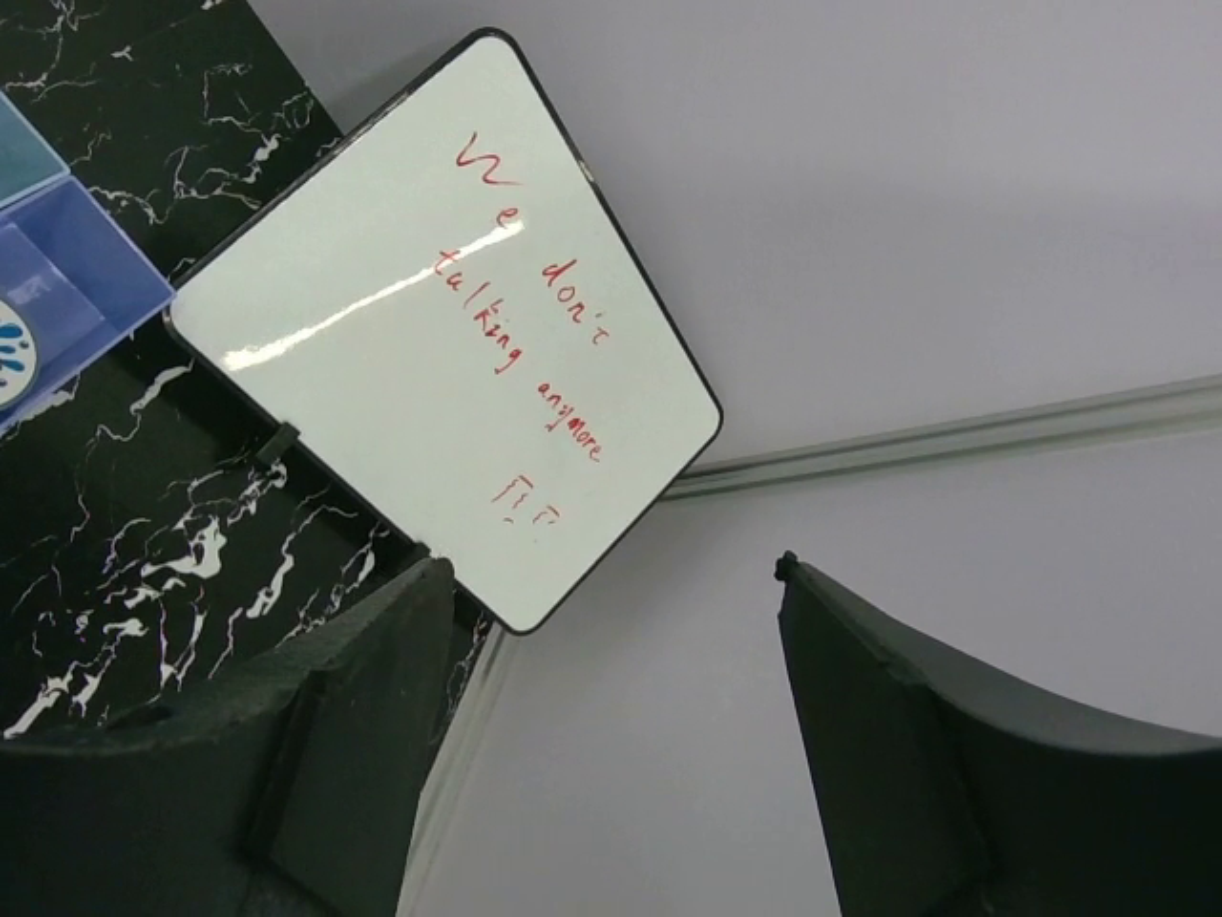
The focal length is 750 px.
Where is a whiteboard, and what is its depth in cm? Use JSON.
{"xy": [443, 306], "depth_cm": 54.6}
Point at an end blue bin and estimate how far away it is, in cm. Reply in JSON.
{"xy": [79, 287], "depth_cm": 43.4}
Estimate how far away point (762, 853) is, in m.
0.52
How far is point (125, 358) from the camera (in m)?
0.46
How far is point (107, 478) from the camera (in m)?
0.44
